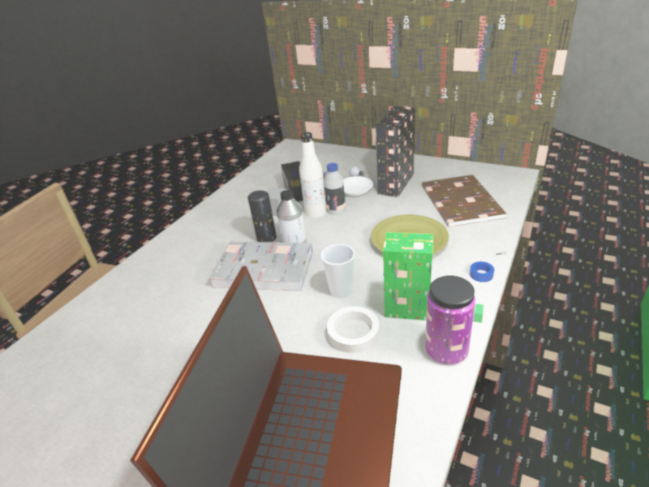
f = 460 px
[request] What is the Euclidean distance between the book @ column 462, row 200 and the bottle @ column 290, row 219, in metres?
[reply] 0.48 metres
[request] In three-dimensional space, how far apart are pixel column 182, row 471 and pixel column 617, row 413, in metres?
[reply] 1.70 metres
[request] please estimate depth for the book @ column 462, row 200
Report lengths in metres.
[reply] 1.25 metres
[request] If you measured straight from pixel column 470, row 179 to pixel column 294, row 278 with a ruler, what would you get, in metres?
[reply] 0.64 metres
